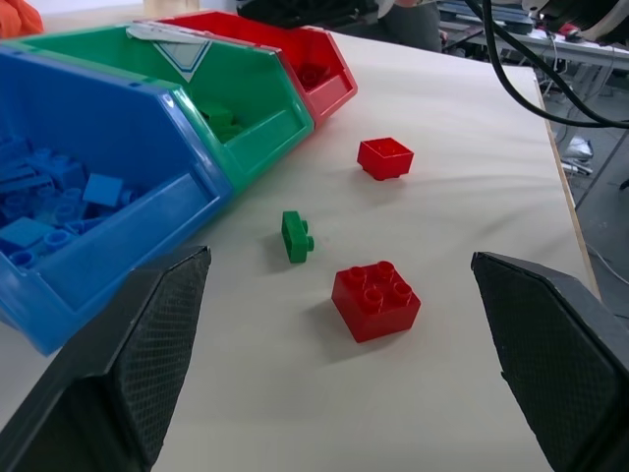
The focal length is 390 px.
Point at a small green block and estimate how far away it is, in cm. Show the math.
Location: (298, 243)
Edge pixels: (284, 239), (307, 233)
Apparent size = √((307 - 284)² + (239 - 233)²) = 24 px
Real size ≈ 1.4 cm
Depth = focal length × real size / apparent size = 390 × 1.4 / 24 = 22.8 cm
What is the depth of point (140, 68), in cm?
32.2
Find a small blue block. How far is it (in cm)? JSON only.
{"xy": [103, 189], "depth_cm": 20.4}
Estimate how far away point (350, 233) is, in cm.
24.9
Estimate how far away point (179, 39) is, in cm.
31.3
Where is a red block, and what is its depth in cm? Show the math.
Location: (378, 305)
Edge pixels: (338, 310), (411, 290)
Apparent size = √((411 - 338)² + (310 - 290)²) = 76 px
Real size ≈ 3.7 cm
Depth = focal length × real size / apparent size = 390 × 3.7 / 76 = 19.0 cm
